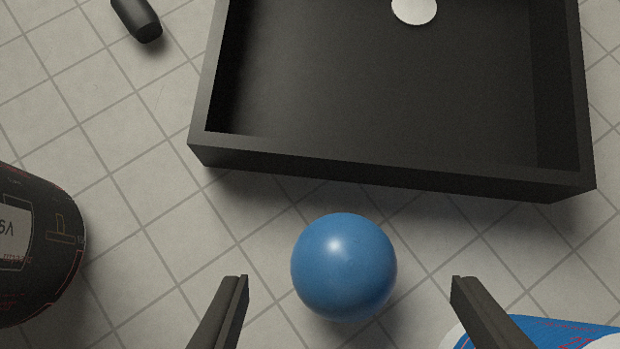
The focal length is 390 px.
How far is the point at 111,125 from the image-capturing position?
0.635 feet

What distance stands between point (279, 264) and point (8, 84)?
0.165 metres

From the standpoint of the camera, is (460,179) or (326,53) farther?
(326,53)

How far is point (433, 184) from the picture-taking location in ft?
0.583

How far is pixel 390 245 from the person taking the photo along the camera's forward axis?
0.492 feet

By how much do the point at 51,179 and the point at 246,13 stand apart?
0.128 meters

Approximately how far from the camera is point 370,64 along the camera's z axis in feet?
0.669

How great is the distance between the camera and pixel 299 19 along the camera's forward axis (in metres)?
0.210

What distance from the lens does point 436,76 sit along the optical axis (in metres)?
0.203

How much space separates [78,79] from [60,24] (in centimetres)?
3.6

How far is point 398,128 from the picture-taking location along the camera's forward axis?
19.4 centimetres

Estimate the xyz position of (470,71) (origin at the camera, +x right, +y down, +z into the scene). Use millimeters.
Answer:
(84, -54, 205)

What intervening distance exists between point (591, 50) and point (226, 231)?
0.711 feet

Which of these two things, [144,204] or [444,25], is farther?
[444,25]

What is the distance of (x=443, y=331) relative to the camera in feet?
0.563

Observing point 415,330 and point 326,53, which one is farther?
point 326,53

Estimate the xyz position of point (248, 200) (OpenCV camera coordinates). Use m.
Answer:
(-0.029, 0.012, 0.185)
